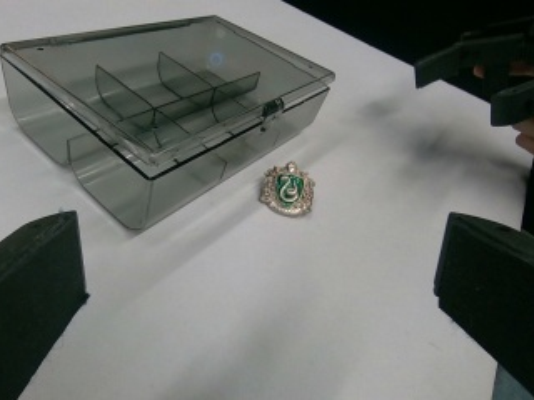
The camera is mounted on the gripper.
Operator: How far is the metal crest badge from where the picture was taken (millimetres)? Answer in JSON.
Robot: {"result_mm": 233}
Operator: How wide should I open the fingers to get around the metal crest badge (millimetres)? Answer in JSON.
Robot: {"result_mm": 33}
